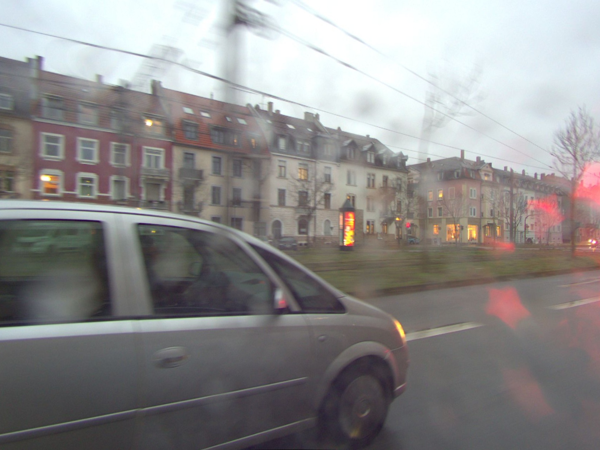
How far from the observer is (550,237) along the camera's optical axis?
39822 millimetres

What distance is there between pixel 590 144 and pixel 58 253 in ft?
79.9

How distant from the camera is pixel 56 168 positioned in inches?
1295

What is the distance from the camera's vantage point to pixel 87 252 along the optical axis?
182cm

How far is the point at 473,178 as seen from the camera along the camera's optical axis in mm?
72797

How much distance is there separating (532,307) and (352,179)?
47669 mm

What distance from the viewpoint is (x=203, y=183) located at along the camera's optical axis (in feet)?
134

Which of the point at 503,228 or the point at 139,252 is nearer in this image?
the point at 139,252

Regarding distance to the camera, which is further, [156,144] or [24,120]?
[156,144]

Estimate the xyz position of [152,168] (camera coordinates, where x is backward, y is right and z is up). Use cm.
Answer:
(-3673, -1470, 545)

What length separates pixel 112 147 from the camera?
35.4 m

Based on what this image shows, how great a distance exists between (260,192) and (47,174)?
125 feet

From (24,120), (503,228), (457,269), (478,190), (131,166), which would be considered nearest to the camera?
(457,269)

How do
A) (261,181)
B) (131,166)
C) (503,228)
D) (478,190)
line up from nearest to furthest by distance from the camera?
1. (261,181)
2. (131,166)
3. (478,190)
4. (503,228)

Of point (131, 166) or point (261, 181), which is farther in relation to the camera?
point (131, 166)

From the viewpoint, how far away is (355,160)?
54287 mm

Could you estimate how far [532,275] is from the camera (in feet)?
43.9

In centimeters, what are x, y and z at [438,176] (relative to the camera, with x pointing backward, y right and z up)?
(-7559, 2820, 952)

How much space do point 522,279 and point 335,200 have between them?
40305 mm

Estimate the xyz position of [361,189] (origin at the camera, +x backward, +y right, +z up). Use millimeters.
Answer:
(-54859, 9088, 5063)

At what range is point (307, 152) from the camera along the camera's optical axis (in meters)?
48.7

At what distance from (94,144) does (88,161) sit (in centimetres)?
169

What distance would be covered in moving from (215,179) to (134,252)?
40.9 m
